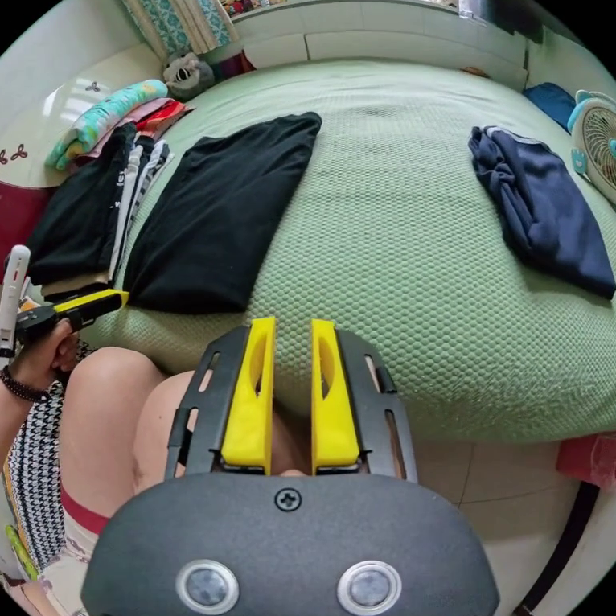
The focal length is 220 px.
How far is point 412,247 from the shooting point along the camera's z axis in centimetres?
23.4

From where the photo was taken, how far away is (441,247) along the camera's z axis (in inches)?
8.91

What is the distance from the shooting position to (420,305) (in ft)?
0.68

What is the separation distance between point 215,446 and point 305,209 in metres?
0.30

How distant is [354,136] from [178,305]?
412mm

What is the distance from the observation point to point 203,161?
36.3cm

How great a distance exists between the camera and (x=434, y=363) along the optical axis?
0.19m

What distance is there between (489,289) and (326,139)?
0.37 meters

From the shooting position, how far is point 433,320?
0.20 meters

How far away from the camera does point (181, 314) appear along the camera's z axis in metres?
0.27

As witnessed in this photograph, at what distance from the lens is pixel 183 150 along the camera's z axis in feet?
1.60

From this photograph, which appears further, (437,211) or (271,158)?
(271,158)

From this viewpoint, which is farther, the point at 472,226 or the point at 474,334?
the point at 472,226

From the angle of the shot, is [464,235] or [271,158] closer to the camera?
[464,235]

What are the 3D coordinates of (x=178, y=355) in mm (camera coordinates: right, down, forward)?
(-175, 61, 270)

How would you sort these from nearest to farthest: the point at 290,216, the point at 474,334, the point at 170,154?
the point at 474,334 → the point at 290,216 → the point at 170,154

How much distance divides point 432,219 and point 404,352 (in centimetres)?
16.9

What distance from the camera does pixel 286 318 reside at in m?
0.23

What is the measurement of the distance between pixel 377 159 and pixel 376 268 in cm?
21.4

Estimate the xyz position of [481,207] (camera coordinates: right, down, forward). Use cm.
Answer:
(23.2, -13.9, 23.6)

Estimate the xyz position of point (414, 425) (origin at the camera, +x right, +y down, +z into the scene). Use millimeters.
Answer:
(116, 122, 205)

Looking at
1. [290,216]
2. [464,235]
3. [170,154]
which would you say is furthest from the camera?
[170,154]

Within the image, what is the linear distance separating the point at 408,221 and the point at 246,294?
209mm
